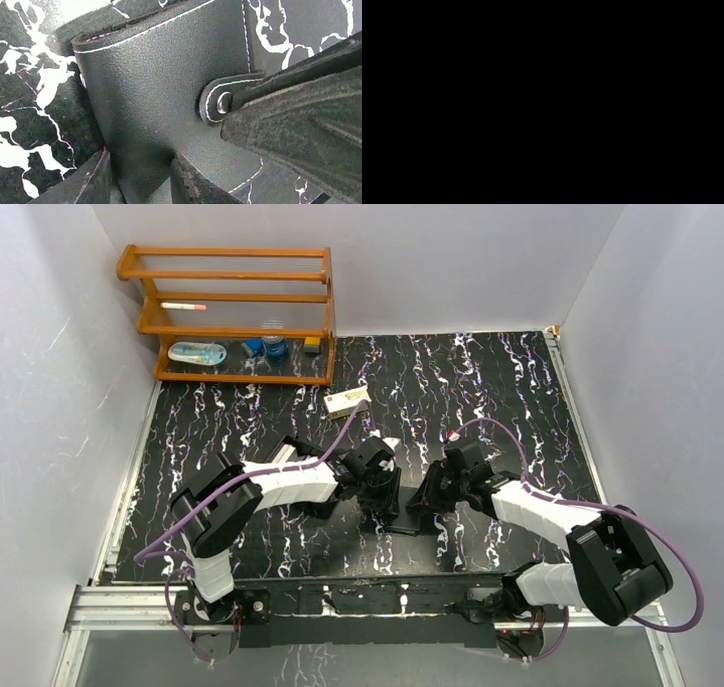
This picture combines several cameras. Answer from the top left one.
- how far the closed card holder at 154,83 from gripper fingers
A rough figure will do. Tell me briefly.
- From the fingertips, the distance to the closed card holder at 154,83 comes to 4cm.
